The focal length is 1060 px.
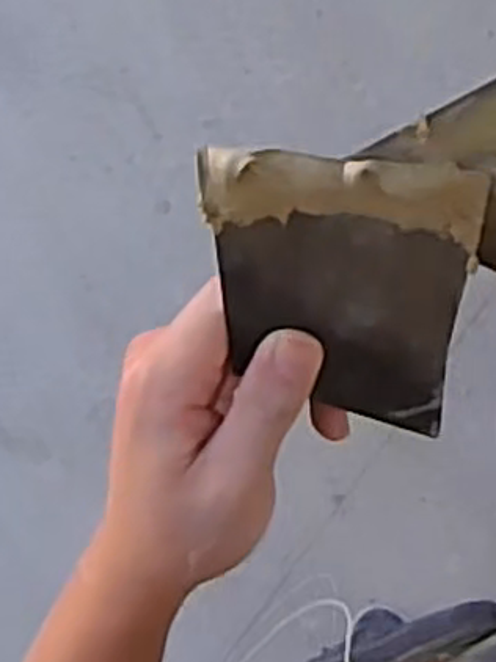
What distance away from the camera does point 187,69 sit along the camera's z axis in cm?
147.6

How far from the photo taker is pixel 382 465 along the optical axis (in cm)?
142.6

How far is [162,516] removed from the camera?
36.5cm

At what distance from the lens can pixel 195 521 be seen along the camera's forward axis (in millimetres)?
365

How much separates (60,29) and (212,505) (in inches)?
49.34

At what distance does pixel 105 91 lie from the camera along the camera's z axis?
4.918 feet

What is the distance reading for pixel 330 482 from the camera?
1.428m

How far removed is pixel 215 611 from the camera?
140.8cm

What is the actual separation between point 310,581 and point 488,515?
255 mm

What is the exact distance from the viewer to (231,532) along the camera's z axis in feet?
1.219

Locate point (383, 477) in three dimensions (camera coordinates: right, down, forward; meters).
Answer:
(0.184, 0.199, 1.424)

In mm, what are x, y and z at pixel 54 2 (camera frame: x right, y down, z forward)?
(-260, -435, 1501)

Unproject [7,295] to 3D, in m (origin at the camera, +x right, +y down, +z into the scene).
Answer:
(-0.338, -0.047, 1.510)

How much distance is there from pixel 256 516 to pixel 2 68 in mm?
1267

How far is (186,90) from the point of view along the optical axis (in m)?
1.476
